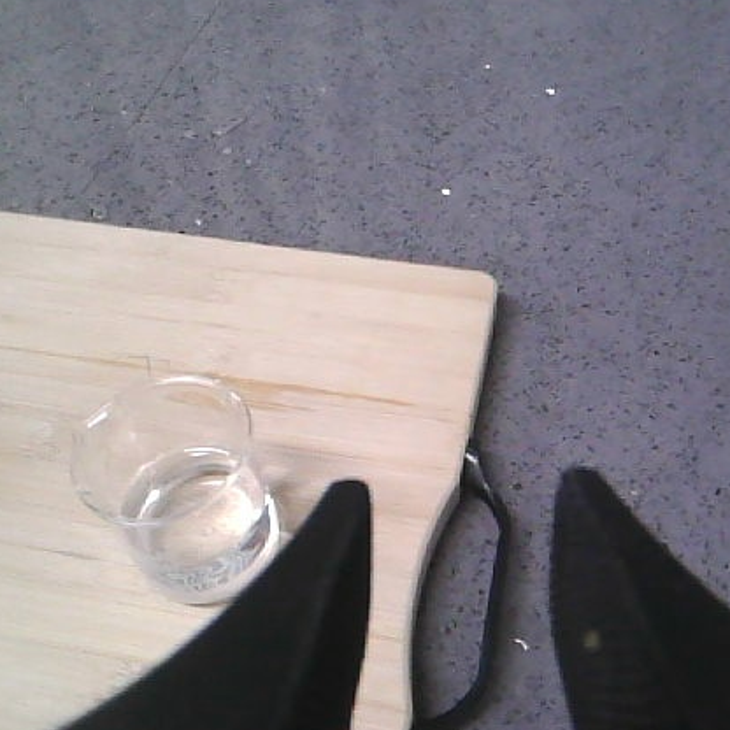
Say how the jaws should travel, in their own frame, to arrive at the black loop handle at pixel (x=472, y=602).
right: 0.2 cm, down: 12.4 cm, forward: 13.6 cm
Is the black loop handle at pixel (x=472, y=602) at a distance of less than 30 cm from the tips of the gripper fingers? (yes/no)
yes
